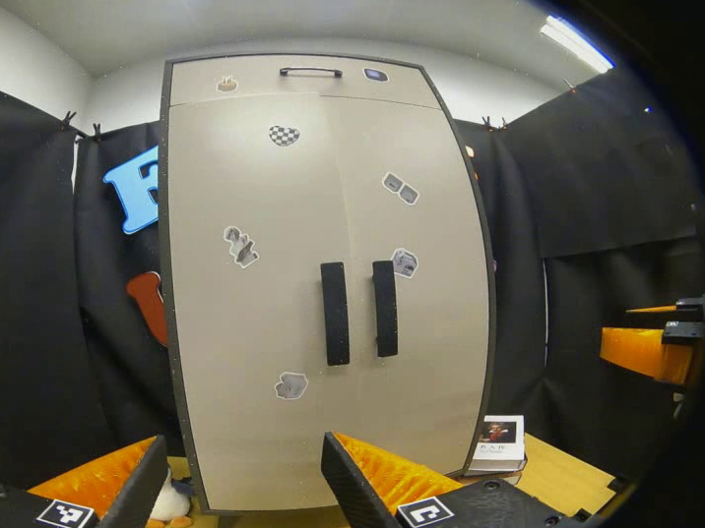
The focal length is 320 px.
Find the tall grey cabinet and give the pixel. (323, 288)
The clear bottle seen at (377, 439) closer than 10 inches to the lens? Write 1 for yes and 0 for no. not in view
